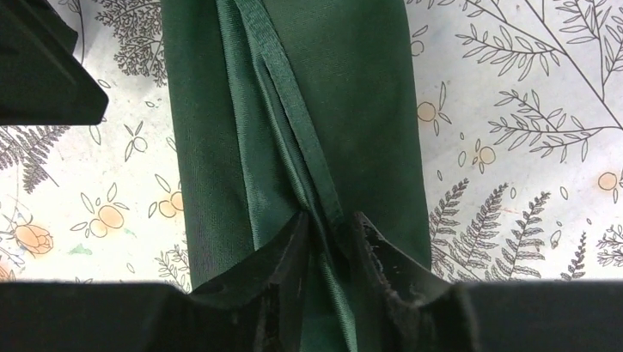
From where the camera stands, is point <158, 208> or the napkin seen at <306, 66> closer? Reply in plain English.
The napkin seen at <306, 66>, it seems.
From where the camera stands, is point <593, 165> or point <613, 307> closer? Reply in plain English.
Point <613, 307>, it seems.
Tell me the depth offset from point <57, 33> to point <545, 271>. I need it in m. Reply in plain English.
Something like 0.029 m.
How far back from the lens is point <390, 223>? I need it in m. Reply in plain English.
Around 0.152 m.
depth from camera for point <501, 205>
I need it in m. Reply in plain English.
Looks like 0.166 m.
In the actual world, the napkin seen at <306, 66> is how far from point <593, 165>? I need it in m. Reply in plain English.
About 0.133 m apart.
